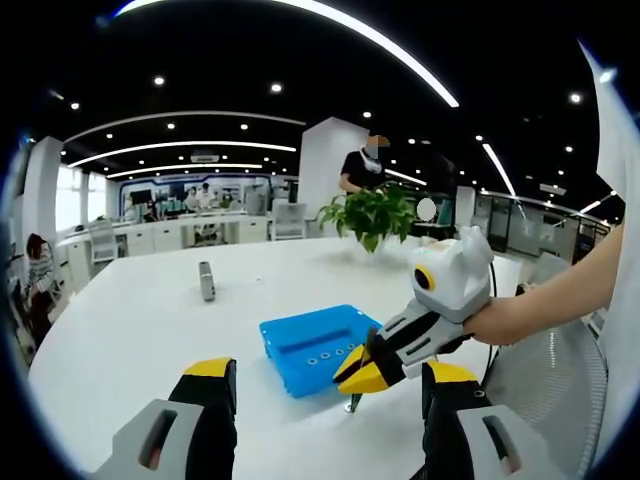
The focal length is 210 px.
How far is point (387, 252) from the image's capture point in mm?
1085

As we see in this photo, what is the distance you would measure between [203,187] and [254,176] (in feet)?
4.552

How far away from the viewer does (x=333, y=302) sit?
1.636ft

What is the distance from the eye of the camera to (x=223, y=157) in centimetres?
452.7

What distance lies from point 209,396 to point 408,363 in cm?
15.6

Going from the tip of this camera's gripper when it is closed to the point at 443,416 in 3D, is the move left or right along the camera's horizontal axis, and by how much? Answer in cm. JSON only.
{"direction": "right", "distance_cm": 4.1}

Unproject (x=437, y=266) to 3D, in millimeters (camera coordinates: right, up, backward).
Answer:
(89, -5, -163)

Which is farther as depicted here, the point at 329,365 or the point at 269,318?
the point at 269,318

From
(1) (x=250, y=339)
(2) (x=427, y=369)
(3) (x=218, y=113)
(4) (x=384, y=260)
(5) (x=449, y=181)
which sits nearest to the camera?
(2) (x=427, y=369)

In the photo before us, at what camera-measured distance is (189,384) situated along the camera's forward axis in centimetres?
6.4

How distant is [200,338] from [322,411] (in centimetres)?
24.5

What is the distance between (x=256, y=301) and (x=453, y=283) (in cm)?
42.7

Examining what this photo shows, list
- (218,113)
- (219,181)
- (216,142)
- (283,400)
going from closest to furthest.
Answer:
1. (283,400)
2. (218,113)
3. (216,142)
4. (219,181)

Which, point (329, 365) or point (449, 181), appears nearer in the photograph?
point (329, 365)

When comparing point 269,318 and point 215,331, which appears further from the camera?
point 269,318

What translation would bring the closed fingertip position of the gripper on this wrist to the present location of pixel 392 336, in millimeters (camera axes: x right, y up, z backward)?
(59, -20, -87)

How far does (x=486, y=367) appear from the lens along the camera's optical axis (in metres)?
0.254

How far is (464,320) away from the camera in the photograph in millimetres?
164

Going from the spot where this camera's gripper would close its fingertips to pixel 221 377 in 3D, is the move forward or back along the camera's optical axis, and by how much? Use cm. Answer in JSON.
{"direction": "back", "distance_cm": 3.9}

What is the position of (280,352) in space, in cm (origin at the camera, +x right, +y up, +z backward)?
(-8.0, -14.2, -29.9)

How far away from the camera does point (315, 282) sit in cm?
61.4

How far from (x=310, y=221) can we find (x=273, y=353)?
297.6 cm

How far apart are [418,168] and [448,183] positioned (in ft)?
10.719

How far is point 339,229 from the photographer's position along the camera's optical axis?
85.1 centimetres

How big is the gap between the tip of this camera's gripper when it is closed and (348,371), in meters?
0.097

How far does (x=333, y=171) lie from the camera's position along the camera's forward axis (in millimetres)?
2999

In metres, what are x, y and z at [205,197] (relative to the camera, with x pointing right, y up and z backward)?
(-3.120, 1.566, -4.361)
